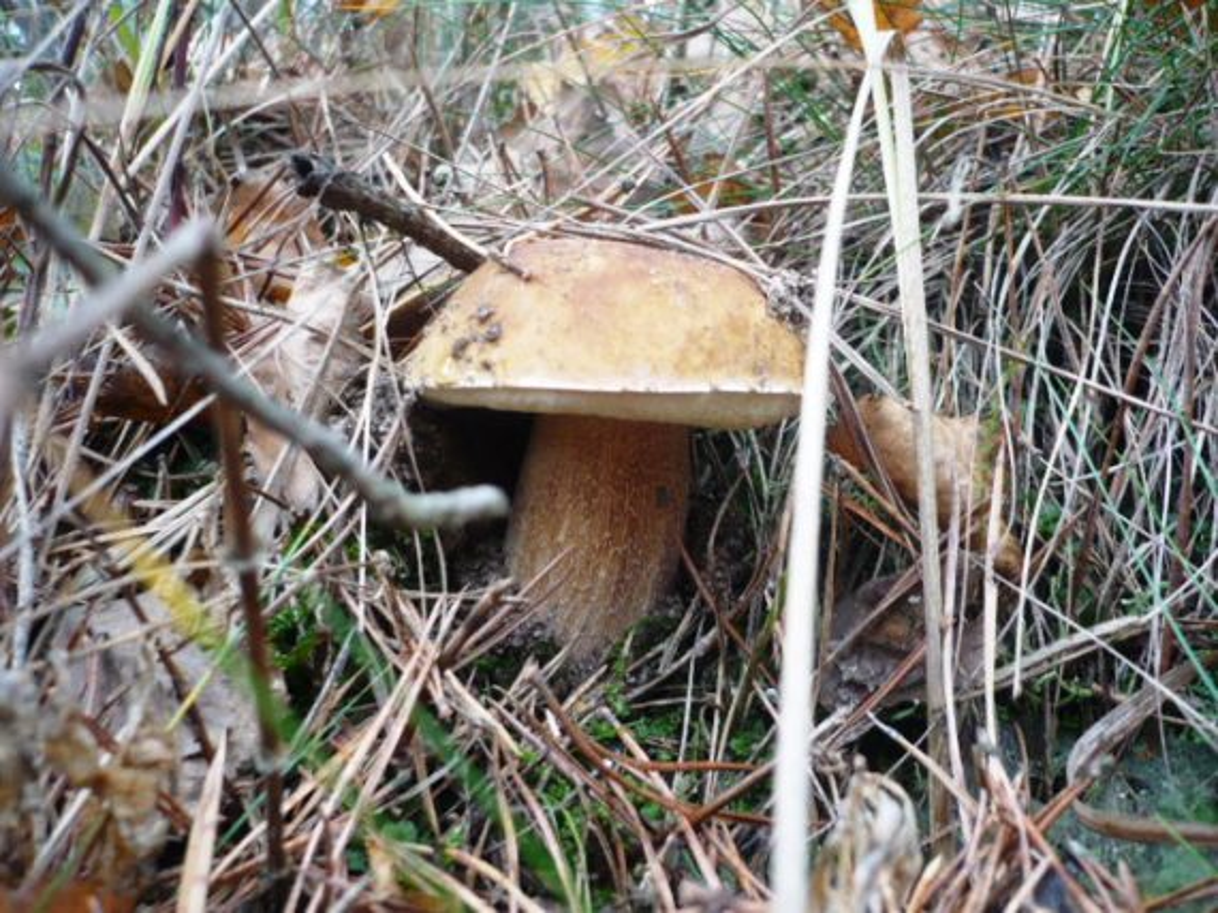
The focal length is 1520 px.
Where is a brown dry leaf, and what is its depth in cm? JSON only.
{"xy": [304, 377], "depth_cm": 36.8}
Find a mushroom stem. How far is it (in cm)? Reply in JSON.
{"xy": [599, 522], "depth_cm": 36.5}
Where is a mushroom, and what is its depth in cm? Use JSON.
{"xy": [607, 409], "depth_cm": 31.5}
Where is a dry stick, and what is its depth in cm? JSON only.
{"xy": [244, 578], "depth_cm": 24.2}
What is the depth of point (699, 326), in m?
0.314
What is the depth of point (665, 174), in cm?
45.1
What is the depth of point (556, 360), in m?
0.307
